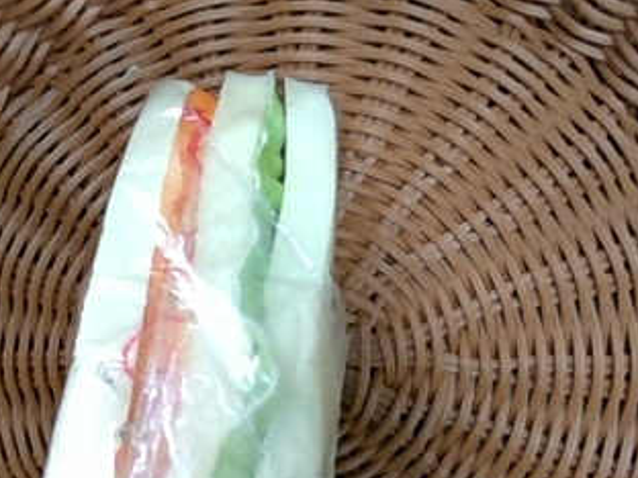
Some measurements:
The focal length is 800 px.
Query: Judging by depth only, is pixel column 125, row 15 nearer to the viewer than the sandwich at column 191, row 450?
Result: nope
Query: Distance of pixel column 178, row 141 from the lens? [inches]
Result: 7 in from the camera.
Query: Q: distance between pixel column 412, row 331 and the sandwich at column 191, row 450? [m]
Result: They're about 0.10 m apart.
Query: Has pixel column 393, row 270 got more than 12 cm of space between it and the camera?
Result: yep
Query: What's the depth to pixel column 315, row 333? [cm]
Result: Looks like 16 cm.
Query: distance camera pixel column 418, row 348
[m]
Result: Looks like 0.22 m.
